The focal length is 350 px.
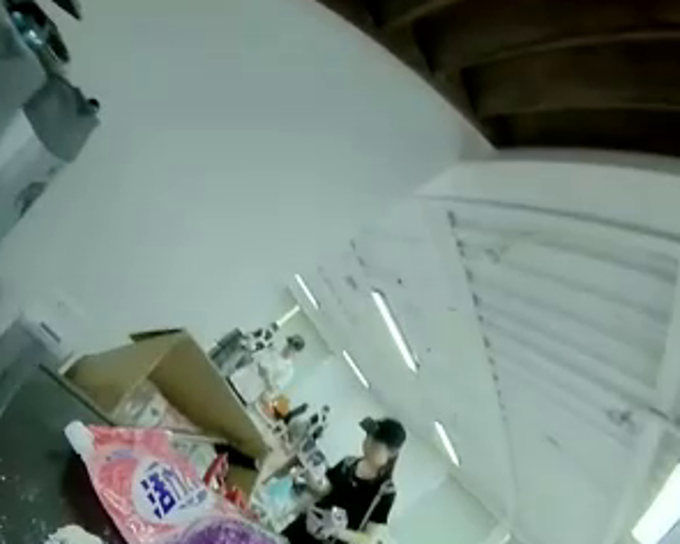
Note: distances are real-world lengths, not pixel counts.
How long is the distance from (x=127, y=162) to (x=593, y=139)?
1728mm

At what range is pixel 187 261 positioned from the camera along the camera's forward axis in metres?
1.278

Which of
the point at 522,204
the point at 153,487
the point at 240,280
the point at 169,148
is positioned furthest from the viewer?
the point at 522,204

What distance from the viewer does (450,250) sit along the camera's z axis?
108.31 inches

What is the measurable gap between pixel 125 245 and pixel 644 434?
3.063 m

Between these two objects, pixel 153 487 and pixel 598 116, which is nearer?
pixel 153 487

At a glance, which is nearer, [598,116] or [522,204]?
[598,116]

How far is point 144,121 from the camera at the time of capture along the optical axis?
1106 millimetres

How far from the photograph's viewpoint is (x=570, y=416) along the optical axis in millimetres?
2445

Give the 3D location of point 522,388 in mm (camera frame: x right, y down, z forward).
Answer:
(1692, 987, 2840)

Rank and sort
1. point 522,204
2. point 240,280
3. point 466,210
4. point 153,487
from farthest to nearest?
point 466,210, point 522,204, point 240,280, point 153,487

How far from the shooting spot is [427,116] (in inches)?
64.00

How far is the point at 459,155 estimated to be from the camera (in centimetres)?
176.6

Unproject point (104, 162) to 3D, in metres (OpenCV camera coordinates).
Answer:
(-0.752, -0.400, 1.071)

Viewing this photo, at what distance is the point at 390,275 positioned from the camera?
3845mm

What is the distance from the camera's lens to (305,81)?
4.376 feet

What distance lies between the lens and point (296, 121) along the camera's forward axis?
1356 millimetres

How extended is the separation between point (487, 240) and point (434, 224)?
1.467ft

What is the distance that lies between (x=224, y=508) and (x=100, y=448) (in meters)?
0.169

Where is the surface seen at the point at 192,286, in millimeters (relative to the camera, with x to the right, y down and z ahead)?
(-561, 37, 1304)

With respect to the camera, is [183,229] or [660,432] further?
[660,432]

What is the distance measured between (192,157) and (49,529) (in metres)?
1.213

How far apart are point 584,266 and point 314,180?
151.9 centimetres
